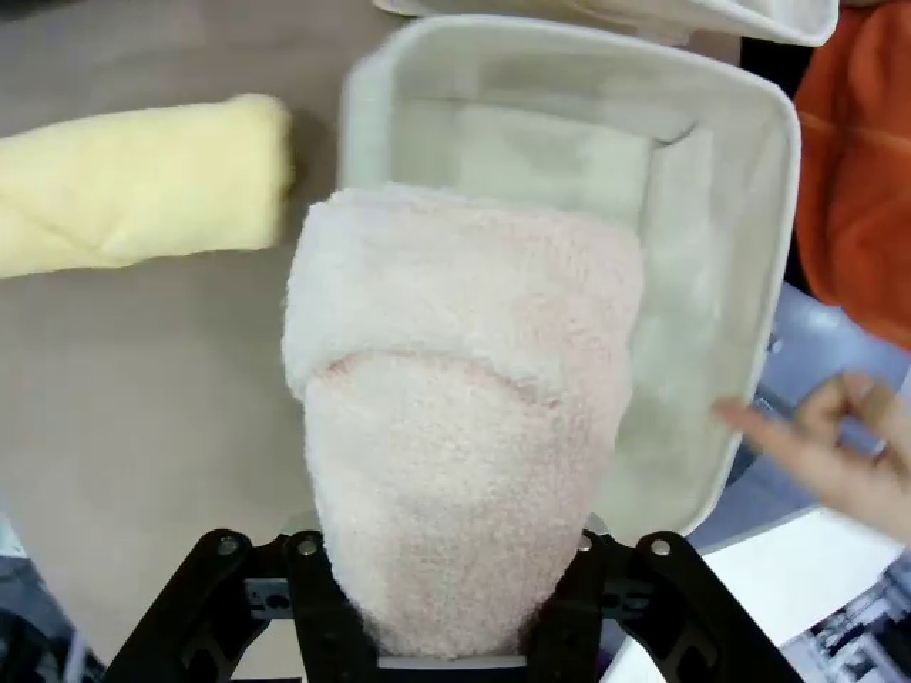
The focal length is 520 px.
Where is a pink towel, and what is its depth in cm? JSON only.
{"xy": [463, 427], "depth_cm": 8.1}
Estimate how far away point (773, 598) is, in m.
0.744
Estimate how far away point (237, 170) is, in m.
0.200
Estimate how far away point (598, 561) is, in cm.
9.7
